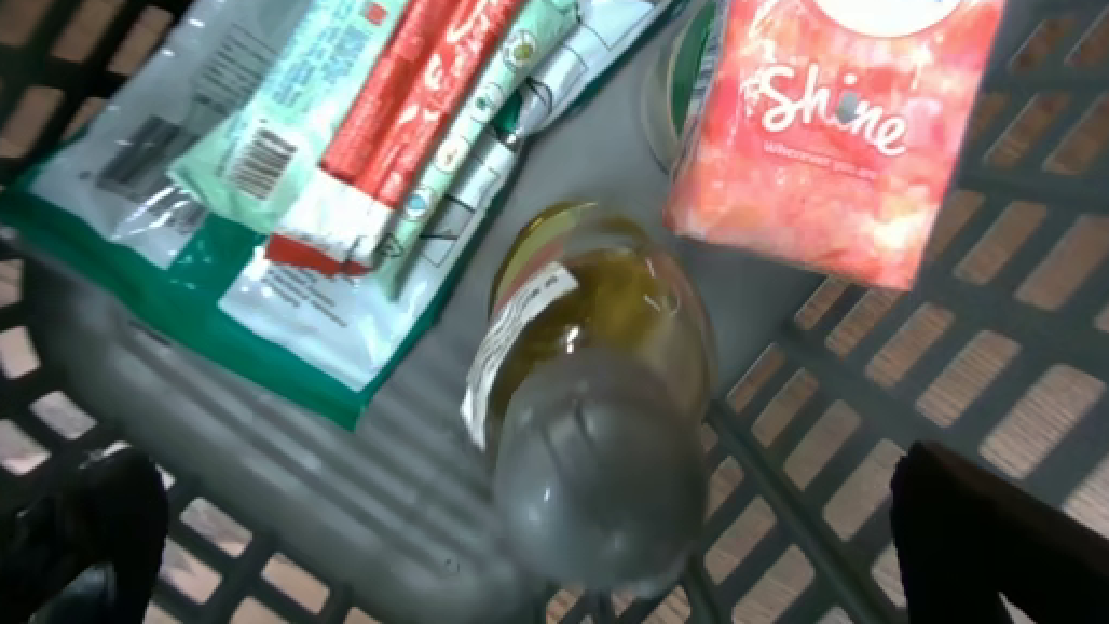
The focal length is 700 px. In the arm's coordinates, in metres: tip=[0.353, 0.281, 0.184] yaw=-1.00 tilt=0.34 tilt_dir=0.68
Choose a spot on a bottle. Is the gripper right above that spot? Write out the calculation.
Bottle: at (594, 368)
Where the gripper would land: (524, 476)
Gap right in the image ≈ 0.009 m
Gap up in the image ≈ 0.013 m
Image right, in the arm's axes = (cos(yaw), sin(yaw)) = (cos(-1.00), sin(-1.00)) = (0.540, -0.841)
Image up, in the arm's axes = (-sin(yaw), cos(yaw)) = (0.841, 0.540)
Move = gap right * image right + gap up * image up = 0.009 * (0.540, -0.841) + 0.013 * (0.841, 0.540) = (0.016, -0.001) m
Target = tip + move = (0.353, 0.281) + (0.016, -0.001) = (0.369, 0.280) m
Length of the move = sqrt(0.016^2 + (-0.001)^2) = 0.016 m
Lined up (within 0.02 m)? 0.016 < 0.02, so yes
